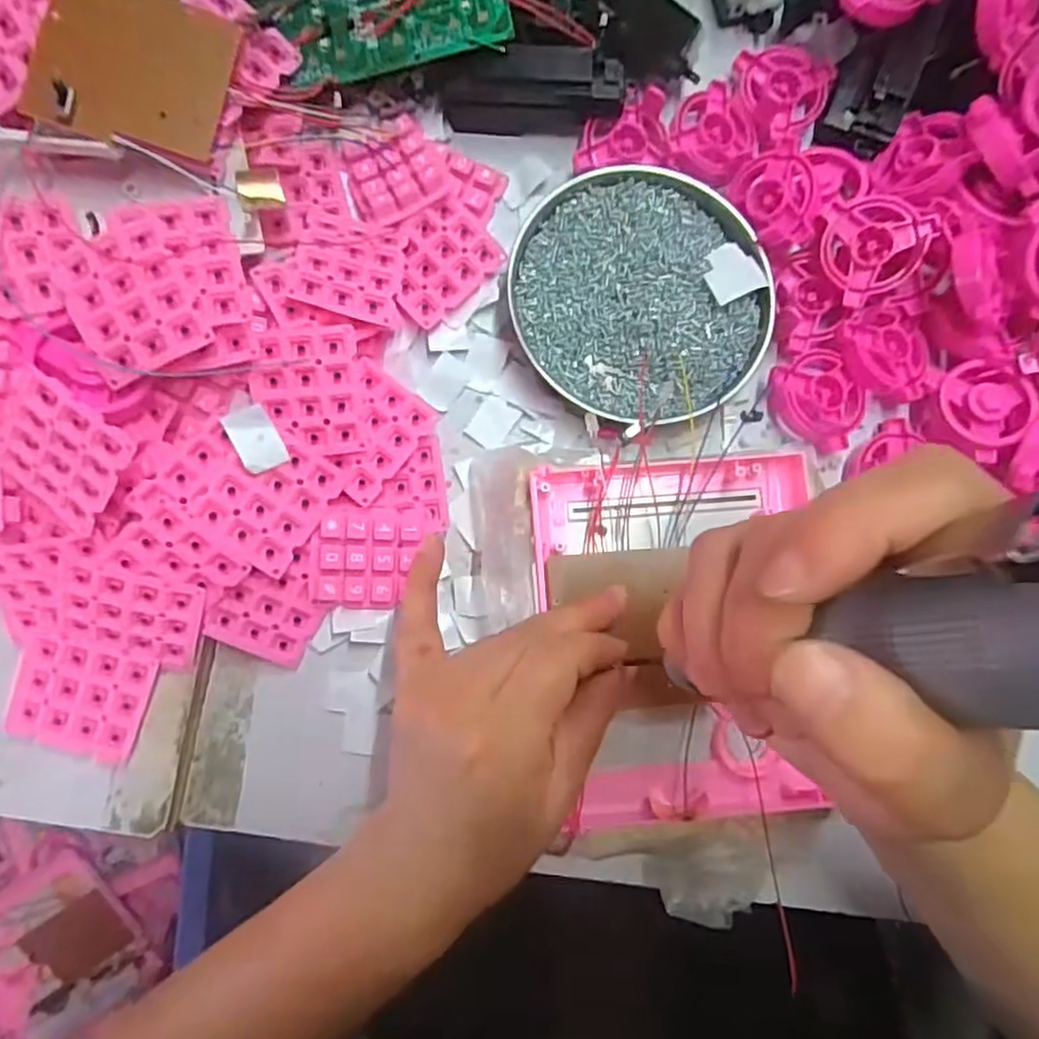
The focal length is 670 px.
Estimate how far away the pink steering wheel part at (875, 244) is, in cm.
34.5
